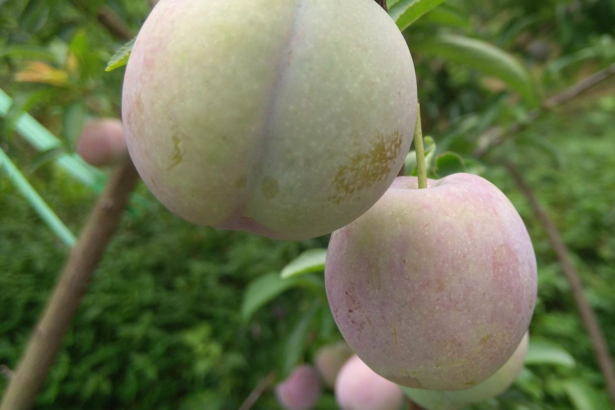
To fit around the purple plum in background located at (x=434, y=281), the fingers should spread 48 mm.
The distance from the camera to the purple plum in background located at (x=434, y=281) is 142 mm.
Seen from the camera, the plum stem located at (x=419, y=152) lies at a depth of 152 mm.
